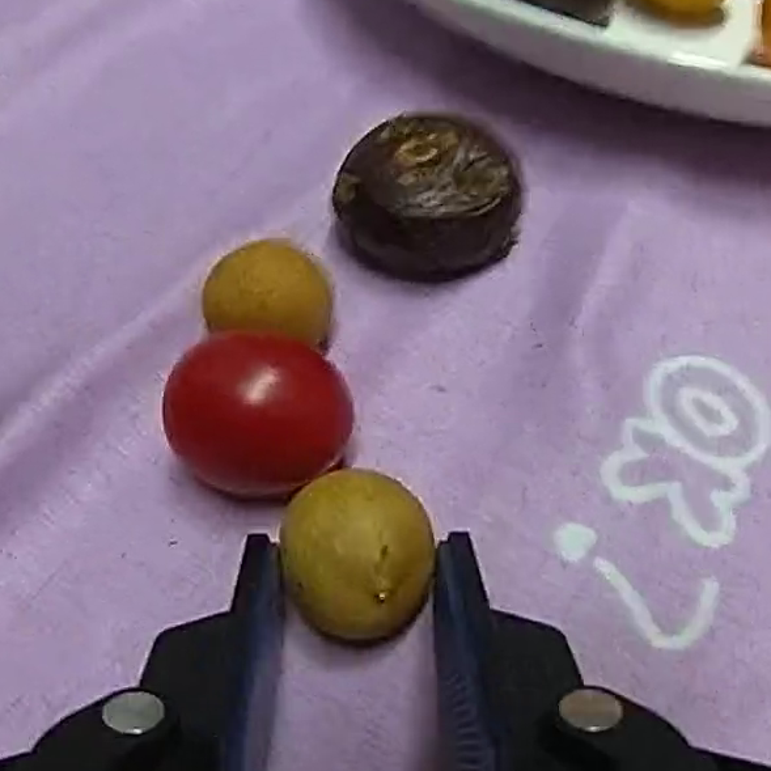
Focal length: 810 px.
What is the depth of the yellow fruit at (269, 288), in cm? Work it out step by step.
Real size ≈ 2.5 cm
Endpoints: (206, 278), (334, 299)
Apparent size = sqrt((334 - 206)^2 + (299 - 278)^2) = 130 px
Depth = focal length * real size / apparent size = 810 * 2.5 / 130 = 15.6 cm
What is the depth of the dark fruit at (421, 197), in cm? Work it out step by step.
Real size ≈ 4.0 cm
Endpoints: (330, 197), (522, 197)
Apparent size = 522 - 330 = 192 px
Depth = focal length * real size / apparent size = 810 * 4.0 / 192 = 16.9 cm
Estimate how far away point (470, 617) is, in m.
0.100
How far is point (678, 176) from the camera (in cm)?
18.2
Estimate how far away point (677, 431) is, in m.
0.143
